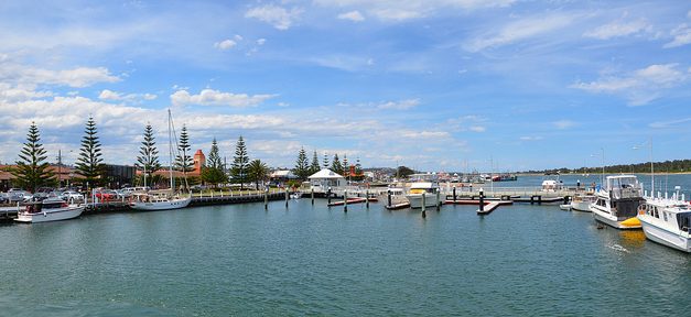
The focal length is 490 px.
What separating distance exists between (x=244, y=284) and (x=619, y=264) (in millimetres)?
20312

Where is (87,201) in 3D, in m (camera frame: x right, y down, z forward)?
(-34.05, 5.75, 64.81)

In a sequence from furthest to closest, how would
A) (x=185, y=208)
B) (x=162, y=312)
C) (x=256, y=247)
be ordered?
(x=185, y=208), (x=256, y=247), (x=162, y=312)

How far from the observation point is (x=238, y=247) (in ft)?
117

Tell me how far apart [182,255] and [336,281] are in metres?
12.9

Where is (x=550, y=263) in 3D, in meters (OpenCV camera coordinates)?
(11.58, 5.94, 27.72)

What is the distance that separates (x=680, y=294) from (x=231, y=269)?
22002mm

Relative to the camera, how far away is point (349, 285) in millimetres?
23672

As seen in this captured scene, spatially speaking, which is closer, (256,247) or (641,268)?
(641,268)

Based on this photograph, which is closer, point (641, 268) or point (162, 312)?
point (162, 312)

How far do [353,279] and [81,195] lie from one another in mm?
54710

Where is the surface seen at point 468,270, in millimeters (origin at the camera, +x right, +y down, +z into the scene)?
(6657, 6033, 26469)

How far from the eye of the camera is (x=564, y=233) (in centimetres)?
3888

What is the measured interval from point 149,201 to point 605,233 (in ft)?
183

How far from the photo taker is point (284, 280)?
25.1m

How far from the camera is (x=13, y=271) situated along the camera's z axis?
2806 cm

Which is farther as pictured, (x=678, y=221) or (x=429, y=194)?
(x=429, y=194)

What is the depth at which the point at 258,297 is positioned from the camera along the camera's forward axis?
22.0 meters

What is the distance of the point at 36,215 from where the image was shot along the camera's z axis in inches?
2042

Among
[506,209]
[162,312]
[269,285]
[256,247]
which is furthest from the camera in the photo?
[506,209]

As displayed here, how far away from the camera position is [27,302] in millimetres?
21828

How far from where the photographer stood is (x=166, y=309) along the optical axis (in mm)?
20406

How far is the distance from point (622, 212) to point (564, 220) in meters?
6.91
